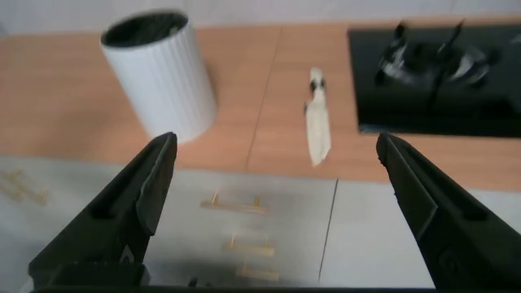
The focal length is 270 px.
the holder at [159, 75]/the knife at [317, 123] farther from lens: knife
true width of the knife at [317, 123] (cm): 4.3
